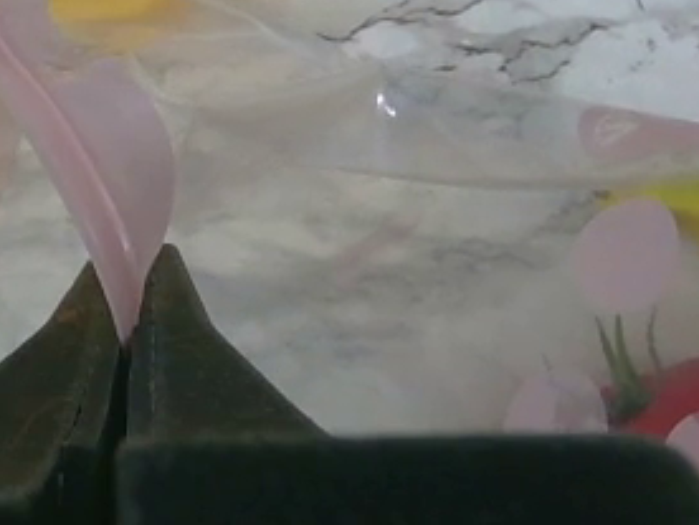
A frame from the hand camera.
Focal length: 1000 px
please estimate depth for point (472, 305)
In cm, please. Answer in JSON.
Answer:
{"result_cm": 35.8}
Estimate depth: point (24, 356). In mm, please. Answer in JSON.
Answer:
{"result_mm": 99}
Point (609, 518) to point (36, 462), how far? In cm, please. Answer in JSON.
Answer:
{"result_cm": 4.9}
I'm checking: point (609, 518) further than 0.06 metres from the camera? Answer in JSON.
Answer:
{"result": false}
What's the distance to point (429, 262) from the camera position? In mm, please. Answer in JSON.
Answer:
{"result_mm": 361}
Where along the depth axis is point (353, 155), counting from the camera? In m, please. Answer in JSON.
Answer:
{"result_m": 0.366}
